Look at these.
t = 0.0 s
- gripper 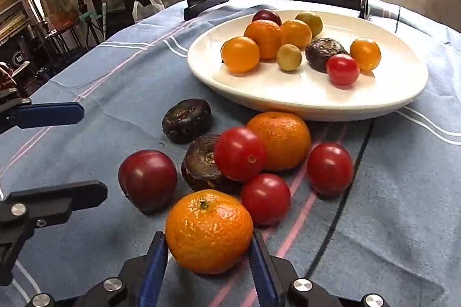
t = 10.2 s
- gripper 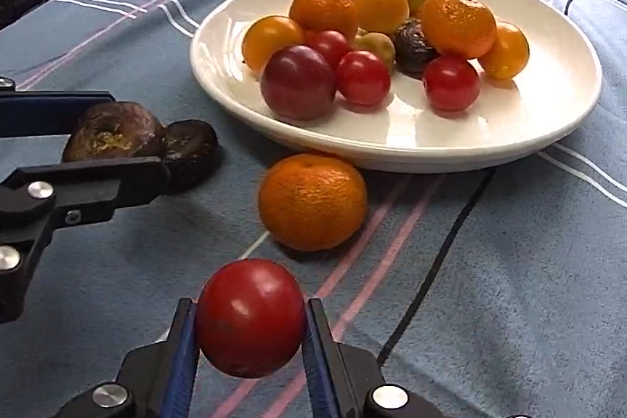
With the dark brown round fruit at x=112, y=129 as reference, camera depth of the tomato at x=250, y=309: closer.
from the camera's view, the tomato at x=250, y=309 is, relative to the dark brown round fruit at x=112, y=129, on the right.
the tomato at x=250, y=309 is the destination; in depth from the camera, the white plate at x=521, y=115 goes closer
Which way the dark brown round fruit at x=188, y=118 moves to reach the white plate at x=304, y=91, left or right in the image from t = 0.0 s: right.
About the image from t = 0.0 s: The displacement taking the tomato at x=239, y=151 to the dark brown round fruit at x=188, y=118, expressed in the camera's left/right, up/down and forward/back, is 3.2 cm to the left, 3.1 cm up and 6.0 cm forward.
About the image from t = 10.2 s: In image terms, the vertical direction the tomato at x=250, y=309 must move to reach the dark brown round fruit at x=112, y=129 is up.
